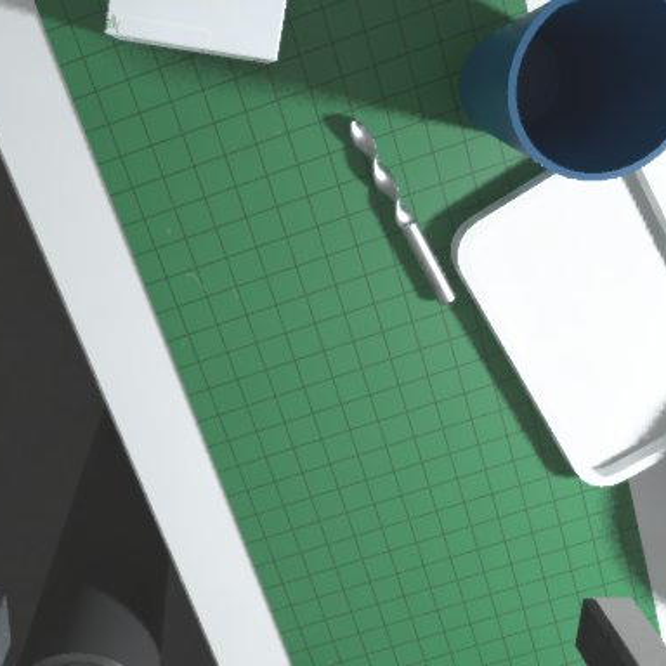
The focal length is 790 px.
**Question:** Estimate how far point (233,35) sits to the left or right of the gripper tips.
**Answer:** 1.1 centimeters left

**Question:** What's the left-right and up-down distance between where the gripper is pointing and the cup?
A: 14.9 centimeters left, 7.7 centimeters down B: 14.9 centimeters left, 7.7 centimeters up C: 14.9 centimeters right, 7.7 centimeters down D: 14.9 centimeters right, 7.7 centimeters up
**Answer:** D

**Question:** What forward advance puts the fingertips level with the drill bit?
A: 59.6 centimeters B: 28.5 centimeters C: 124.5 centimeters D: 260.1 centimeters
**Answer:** B

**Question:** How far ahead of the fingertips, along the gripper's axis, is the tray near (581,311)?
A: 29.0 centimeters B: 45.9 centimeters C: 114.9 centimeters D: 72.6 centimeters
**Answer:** A

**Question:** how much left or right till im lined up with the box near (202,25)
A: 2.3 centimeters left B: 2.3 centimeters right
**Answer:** A

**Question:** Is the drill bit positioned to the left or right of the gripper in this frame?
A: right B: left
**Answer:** A

